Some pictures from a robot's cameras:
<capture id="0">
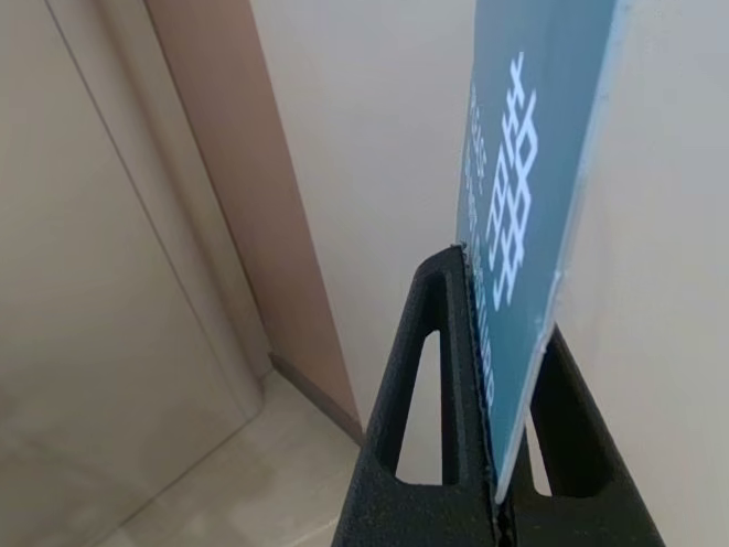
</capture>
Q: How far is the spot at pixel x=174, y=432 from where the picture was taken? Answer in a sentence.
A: In this image, the depth of the spot at pixel x=174, y=432 is roughly 103.7 centimetres.
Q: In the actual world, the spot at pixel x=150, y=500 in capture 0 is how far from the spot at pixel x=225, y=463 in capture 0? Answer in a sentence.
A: The spot at pixel x=225, y=463 in capture 0 lies at a distance from the spot at pixel x=150, y=500 in capture 0 of about 11.9 centimetres.
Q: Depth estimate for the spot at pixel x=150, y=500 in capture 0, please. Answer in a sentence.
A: Looking through the camera, the spot at pixel x=150, y=500 in capture 0 is about 105.5 centimetres away.
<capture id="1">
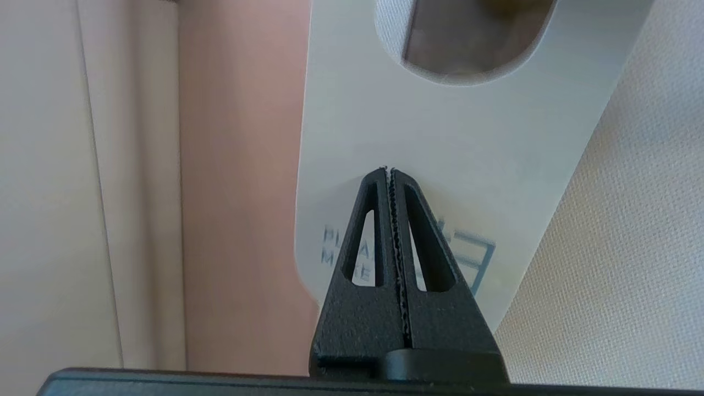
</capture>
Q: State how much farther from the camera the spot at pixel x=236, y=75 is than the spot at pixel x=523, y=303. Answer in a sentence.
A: The distance from the camera to the spot at pixel x=236, y=75 exceeds that to the spot at pixel x=523, y=303 by 19.2 centimetres.
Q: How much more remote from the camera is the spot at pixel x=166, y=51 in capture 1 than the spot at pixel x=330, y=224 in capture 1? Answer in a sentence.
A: The spot at pixel x=166, y=51 in capture 1 is farther from the camera than the spot at pixel x=330, y=224 in capture 1 by 25.9 centimetres.
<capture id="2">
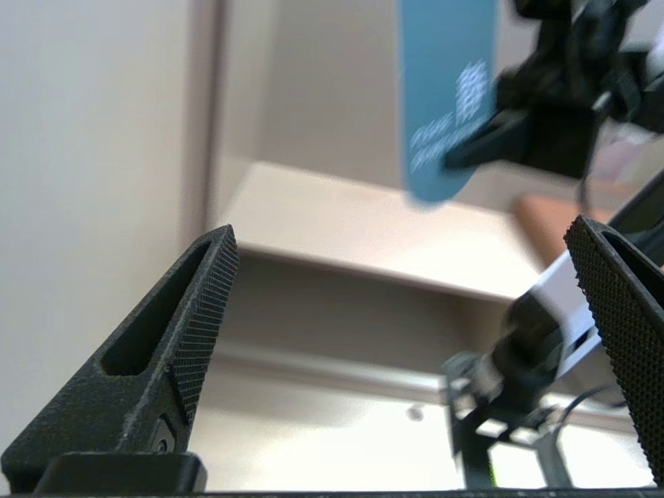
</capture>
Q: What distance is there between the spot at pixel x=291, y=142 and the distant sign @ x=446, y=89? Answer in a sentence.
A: Taking depth into account, the spot at pixel x=291, y=142 and the distant sign @ x=446, y=89 are 117.7 centimetres apart.
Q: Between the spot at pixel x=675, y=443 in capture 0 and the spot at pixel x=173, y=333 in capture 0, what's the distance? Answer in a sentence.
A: The straight-line distance between the spot at pixel x=675, y=443 in capture 0 and the spot at pixel x=173, y=333 in capture 0 is 69.7 centimetres.
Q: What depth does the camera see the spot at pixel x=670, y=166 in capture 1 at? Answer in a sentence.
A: The estimated depth of the spot at pixel x=670, y=166 in capture 1 from the camera is 11.6 centimetres.
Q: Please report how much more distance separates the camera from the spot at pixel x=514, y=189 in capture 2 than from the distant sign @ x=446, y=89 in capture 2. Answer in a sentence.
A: The depth gap between the distant sign @ x=446, y=89 in capture 2 and the farther spot at pixel x=514, y=189 in capture 2 is 103.6 centimetres.
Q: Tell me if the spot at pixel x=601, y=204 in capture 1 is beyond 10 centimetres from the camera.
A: Yes.
